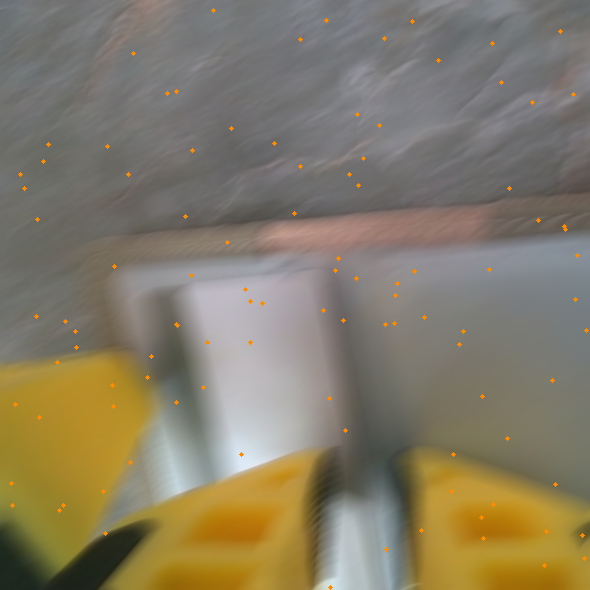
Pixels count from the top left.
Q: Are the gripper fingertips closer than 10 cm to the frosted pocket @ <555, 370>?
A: yes
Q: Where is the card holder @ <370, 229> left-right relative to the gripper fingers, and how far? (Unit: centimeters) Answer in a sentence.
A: Taken left-right from the claw, the card holder @ <370, 229> is located 0.1 cm right.
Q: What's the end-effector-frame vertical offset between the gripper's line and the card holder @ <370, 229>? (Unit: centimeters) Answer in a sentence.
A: In the wrist view, the vertical jog that puts the tool tip in line with the card holder @ <370, 229> is 4.4 cm up.
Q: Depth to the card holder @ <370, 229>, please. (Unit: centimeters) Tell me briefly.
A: The scene depth at the card holder @ <370, 229> is 8.8 cm.
